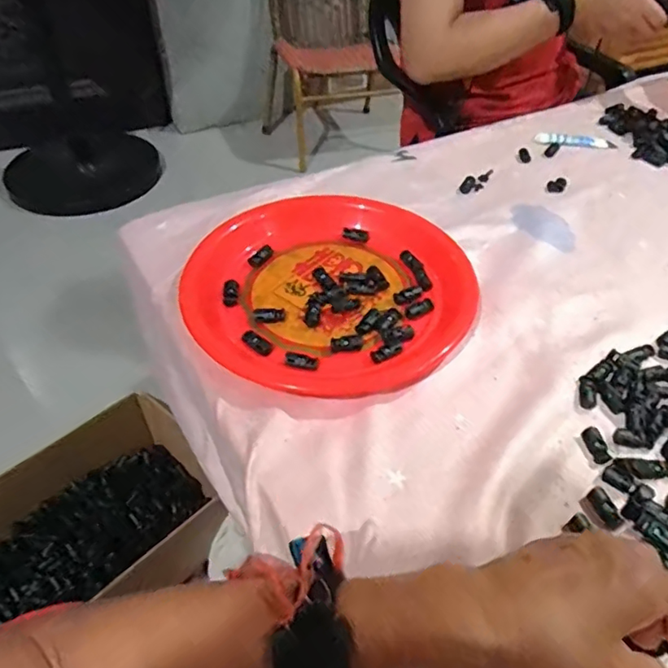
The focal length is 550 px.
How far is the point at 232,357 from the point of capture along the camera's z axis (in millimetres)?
459

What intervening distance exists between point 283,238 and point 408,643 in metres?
0.397

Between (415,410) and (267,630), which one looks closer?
(267,630)

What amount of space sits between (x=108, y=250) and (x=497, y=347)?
3.918 feet

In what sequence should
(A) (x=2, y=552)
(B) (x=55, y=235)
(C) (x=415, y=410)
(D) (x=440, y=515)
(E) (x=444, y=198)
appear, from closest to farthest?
1. (D) (x=440, y=515)
2. (C) (x=415, y=410)
3. (E) (x=444, y=198)
4. (A) (x=2, y=552)
5. (B) (x=55, y=235)

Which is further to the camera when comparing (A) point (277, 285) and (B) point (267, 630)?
(A) point (277, 285)

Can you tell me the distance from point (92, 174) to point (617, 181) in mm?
1399

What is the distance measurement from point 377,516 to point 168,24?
1494mm

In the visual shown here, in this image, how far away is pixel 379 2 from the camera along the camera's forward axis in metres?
0.917

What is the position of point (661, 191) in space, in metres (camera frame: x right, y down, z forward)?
(0.397, -0.173, 0.652)

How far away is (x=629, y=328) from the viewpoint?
485 mm

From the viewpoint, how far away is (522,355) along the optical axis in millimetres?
466

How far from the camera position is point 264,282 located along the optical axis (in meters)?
0.527

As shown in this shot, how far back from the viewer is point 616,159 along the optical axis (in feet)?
2.274

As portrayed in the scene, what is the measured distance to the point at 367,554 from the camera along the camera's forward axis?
0.356 meters

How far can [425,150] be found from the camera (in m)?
0.696

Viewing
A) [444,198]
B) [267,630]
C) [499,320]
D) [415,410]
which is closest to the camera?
[267,630]

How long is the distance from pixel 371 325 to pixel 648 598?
0.927ft

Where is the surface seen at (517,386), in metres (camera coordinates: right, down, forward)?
(0.149, 0.043, 0.442)

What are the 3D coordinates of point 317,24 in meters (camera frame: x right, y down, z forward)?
(-0.044, -0.874, 1.565)

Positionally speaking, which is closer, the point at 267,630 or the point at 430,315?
the point at 267,630

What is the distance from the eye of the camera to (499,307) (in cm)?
50.4

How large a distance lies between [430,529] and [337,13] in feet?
5.259
